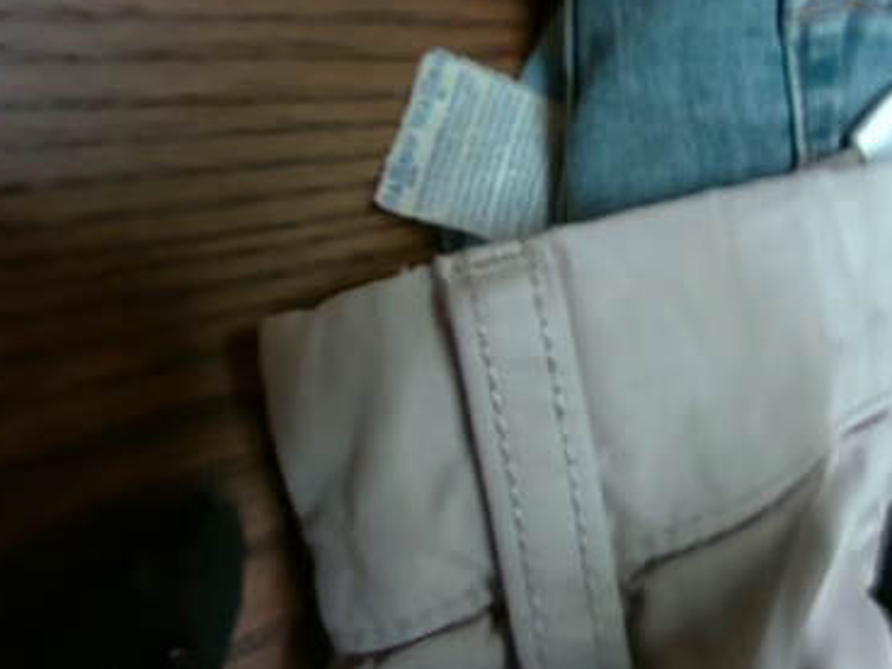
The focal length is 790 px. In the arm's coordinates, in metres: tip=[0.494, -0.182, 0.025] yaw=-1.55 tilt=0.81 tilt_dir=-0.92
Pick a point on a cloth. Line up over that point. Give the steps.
Cloth: pixel (612, 418)
Where the gripper would land: (558, 535)
Gap right in the picture ~ 0.000 m
Gap up in the picture ~ 0.015 m
Picture right, in the arm's axes = (cos(yaw), sin(yaw)) = (cos(-1.55), sin(-1.55)) = (0.021, -1.000)
Picture up, in the arm's axes = (-sin(yaw), cos(yaw)) = (1.000, 0.021)
Move = gap right * picture right + gap up * picture up = 0.000 * (0.021, -1.000) + 0.015 * (1.000, 0.021) = (0.015, 0.000) m
New position = tip + move = (0.494, -0.182) + (0.015, 0.000) = (0.509, -0.182) m
Distance to move = sqrt(0.015**2 + 0.000**2) = 0.015 m
Lined up before the move (within 0.02 m)? 0.015 < 0.02, so yes
